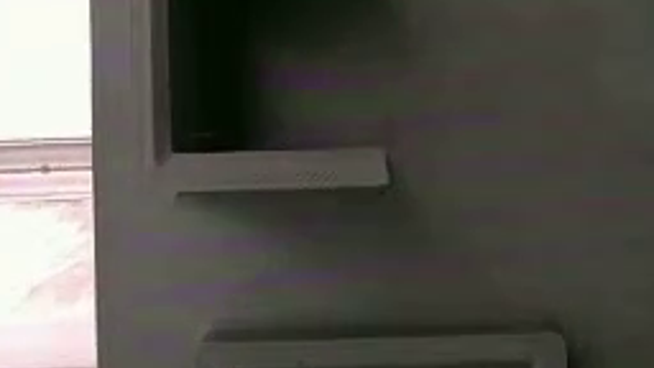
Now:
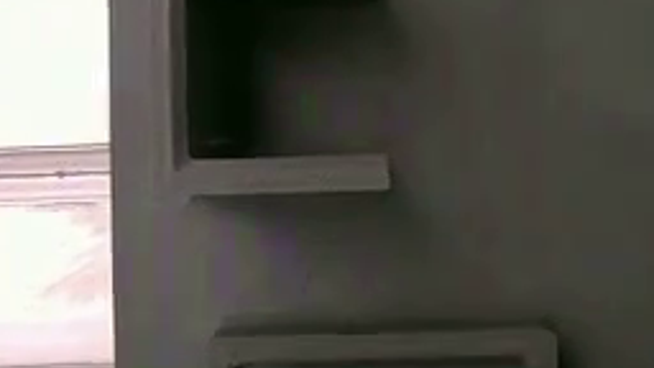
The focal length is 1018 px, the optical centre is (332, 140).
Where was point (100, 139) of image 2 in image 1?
[85, 132]
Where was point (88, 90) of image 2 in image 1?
[72, 81]
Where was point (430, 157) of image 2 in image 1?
[432, 150]
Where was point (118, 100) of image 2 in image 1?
[100, 90]
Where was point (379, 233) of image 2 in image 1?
[378, 231]
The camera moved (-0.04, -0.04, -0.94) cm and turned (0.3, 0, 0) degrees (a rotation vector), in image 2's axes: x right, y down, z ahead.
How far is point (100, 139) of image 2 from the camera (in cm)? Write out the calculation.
Match in image 1: (85, 132)
Lens distortion: small
Without the rotation = (85, 132) rotated by (-0.3, 0, 0) degrees = (85, 137)
Disparity in x = 85 - 100 = -15 px
Pixels from centre = 85 - 332 = -247 px
Depth = (focal length · move right - pixels from centre · move ahead) / disparity = (1018 · (-0.04) - (-247) · (-0.94)) / (-15) = (-40.72 - 232.18) / (-15) = -272.9 / (-15) = 18.2 cm
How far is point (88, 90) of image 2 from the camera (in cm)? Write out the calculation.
Match in image 1: (72, 81)
Lens distortion: small
Without the rotation = (72, 81) rotated by (-0.3, 0, 0) degrees = (72, 86)
Disparity in x = 72 - 88 = -16 px
Pixels from centre = 72 - 332 = -260 px
Depth = (focal length · move right - pixels from centre · move ahead) / disparity = (1018 · (-0.04) - (-260) · (-0.94)) / (-16) = (-40.72 - 244.4) / (-16) = -285.12 / (-16) = 17.8 cm
